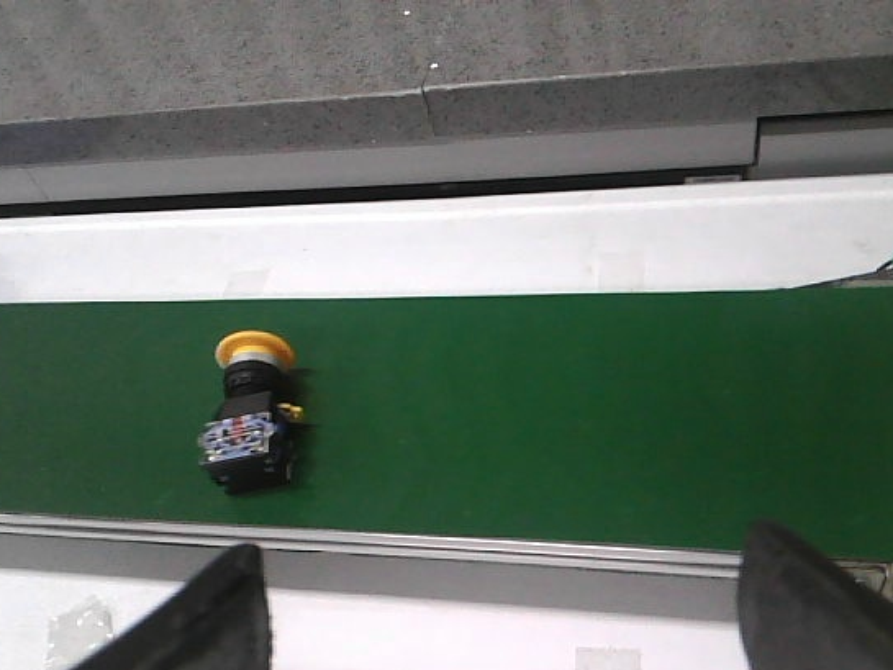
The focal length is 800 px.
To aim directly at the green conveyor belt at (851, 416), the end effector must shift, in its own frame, down.
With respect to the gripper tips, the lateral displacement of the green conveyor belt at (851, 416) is 150 mm right.
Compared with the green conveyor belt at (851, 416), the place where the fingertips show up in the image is lower.
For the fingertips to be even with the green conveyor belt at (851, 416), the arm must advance 228 mm.
